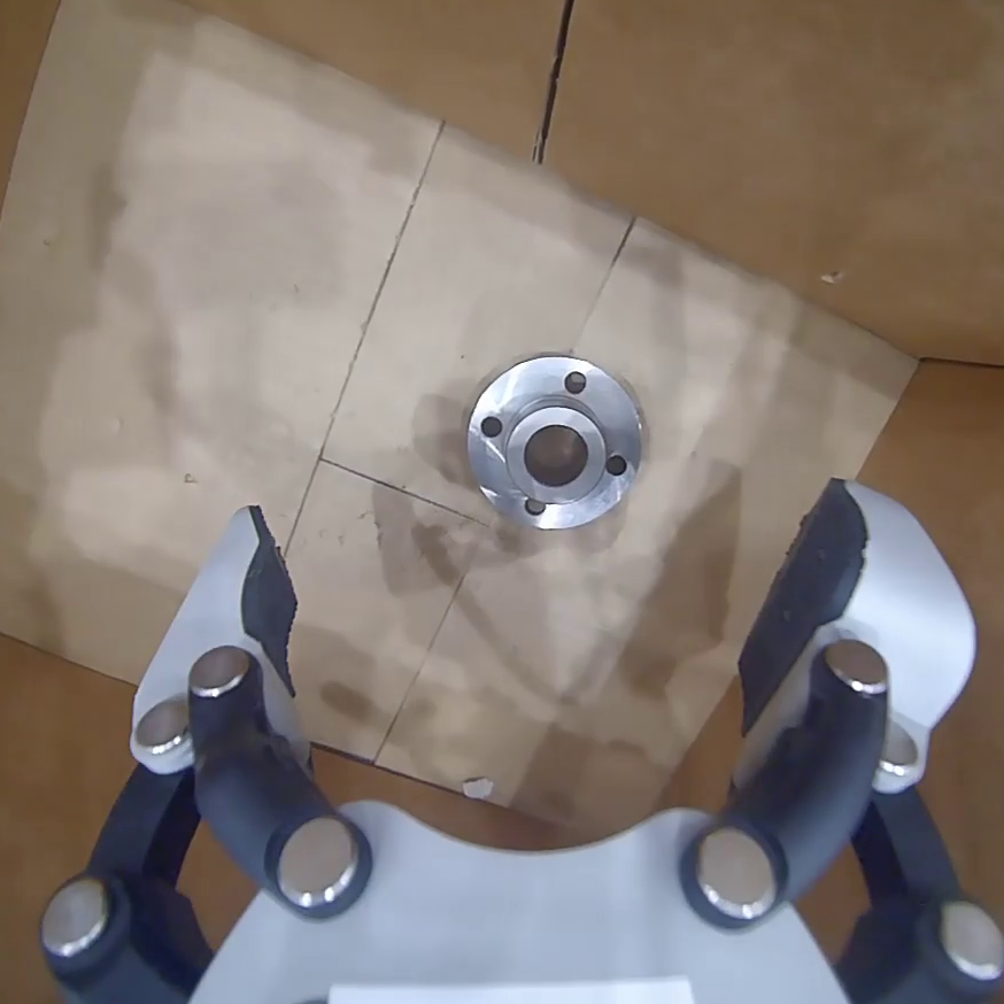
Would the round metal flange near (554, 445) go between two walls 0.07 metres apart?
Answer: Yes.
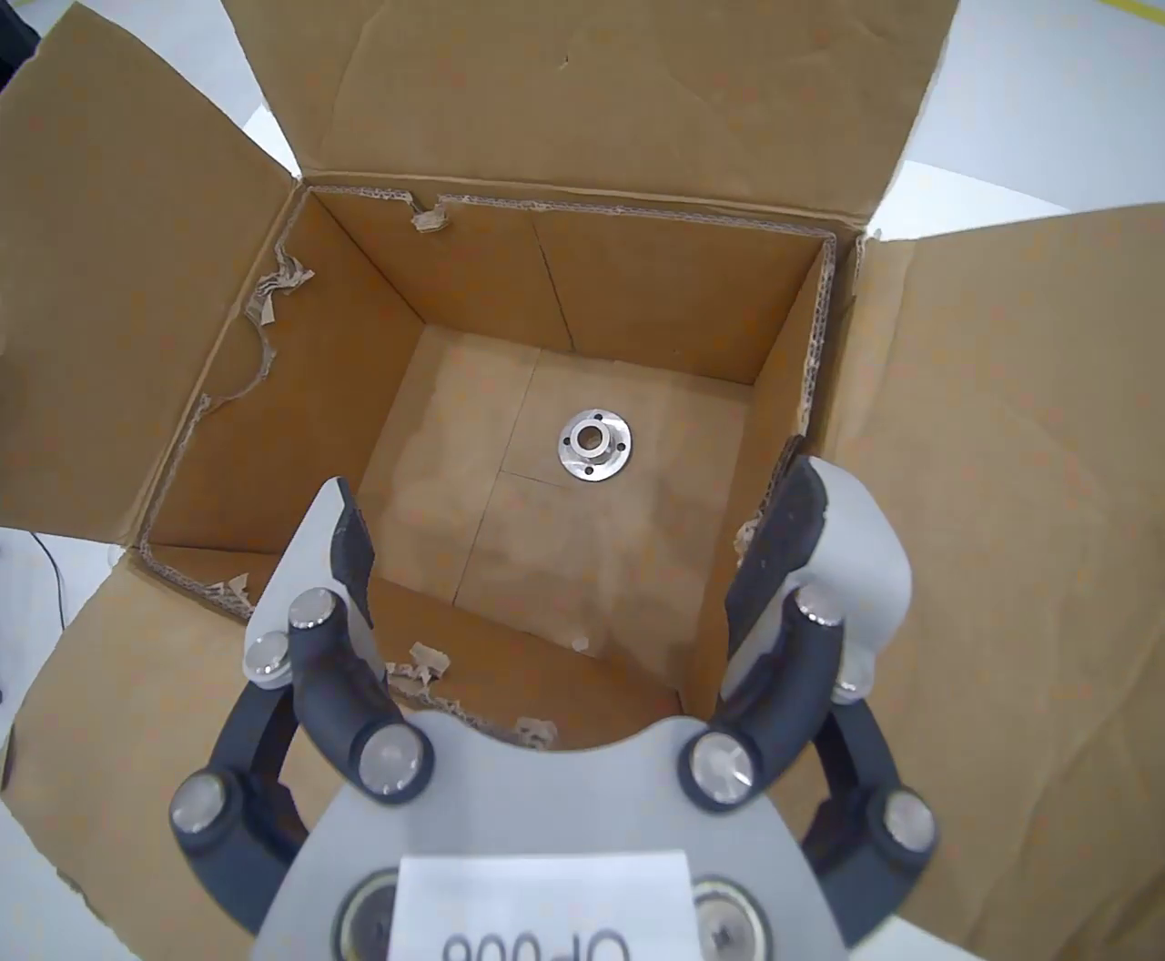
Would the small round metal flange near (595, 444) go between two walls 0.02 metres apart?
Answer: No.
